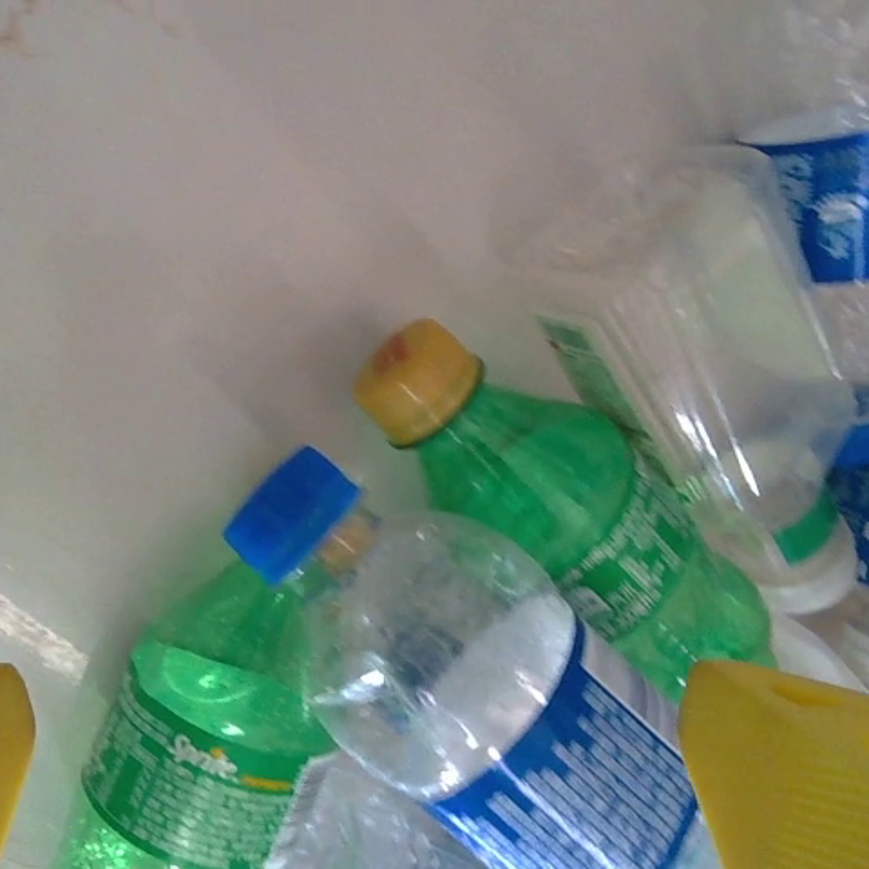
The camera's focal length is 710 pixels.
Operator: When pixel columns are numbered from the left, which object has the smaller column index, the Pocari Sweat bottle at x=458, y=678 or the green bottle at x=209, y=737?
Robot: The green bottle.
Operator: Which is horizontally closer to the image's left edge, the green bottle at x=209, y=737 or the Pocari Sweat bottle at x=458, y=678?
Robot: The green bottle.
